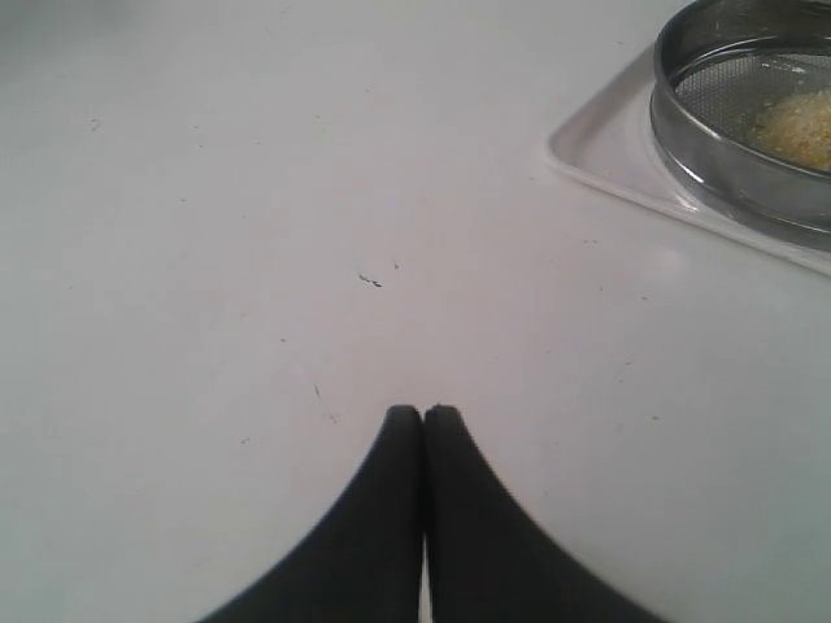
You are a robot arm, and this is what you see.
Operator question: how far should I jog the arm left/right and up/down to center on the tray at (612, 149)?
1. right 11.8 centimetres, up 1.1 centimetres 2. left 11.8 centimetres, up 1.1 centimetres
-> 1. right 11.8 centimetres, up 1.1 centimetres
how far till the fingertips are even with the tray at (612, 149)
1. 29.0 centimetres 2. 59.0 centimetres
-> 1. 29.0 centimetres
